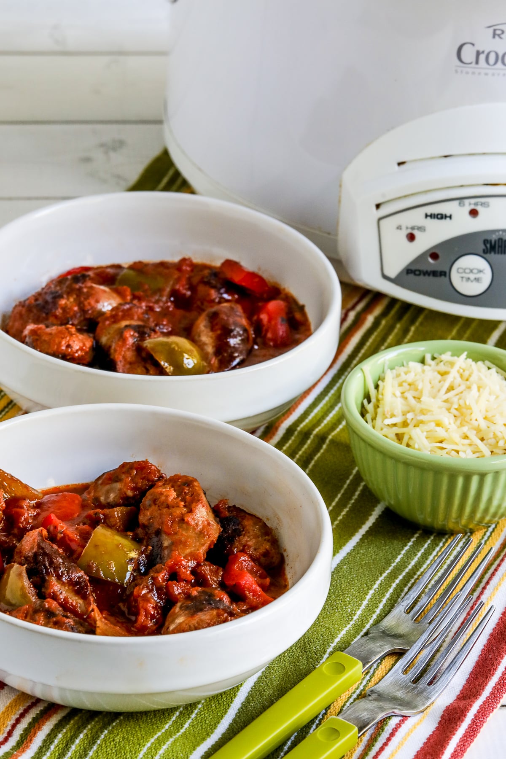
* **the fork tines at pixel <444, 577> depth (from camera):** 0.60 m
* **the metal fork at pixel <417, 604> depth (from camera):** 0.59 m
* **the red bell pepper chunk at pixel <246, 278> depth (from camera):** 0.77 m
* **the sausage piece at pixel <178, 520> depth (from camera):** 0.57 m
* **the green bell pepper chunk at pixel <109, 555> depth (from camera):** 0.56 m
